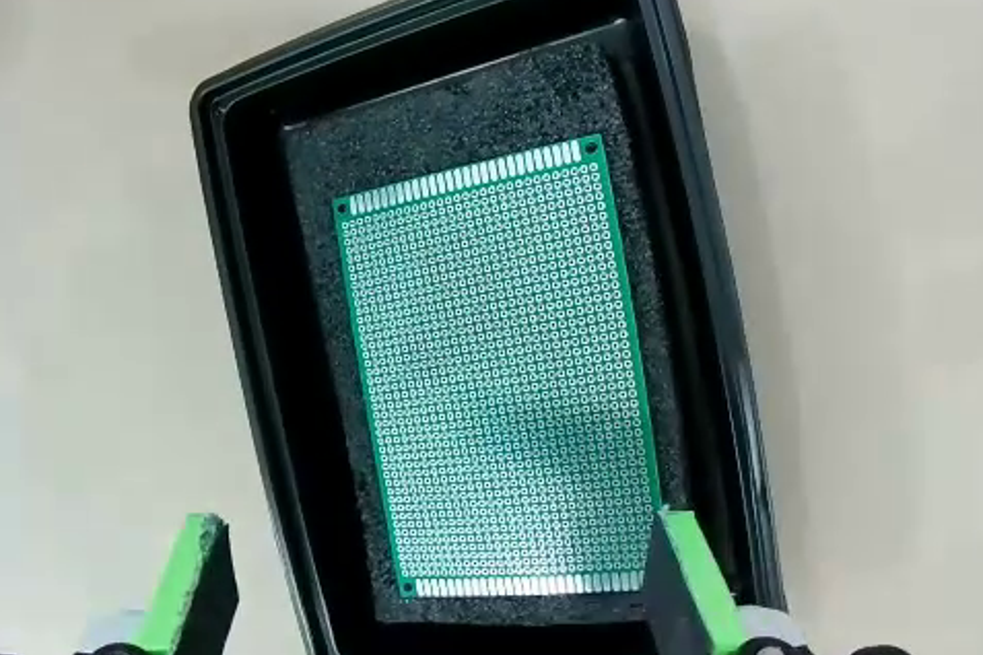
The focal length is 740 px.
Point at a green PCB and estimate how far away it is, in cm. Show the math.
Pixel: (483, 268)
Edges: (466, 168), (540, 594)
Size in pixels = sqrt((540 - 466)**2 + (594 - 168)**2) = 432 px
True size ~ 12.0 cm
Distance from the camera = focal length * true size / size in pixels = 740 * 12.0 / 432 = 20.6 cm
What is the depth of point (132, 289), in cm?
26.3
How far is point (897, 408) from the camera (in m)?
0.167
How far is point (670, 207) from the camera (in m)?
0.175
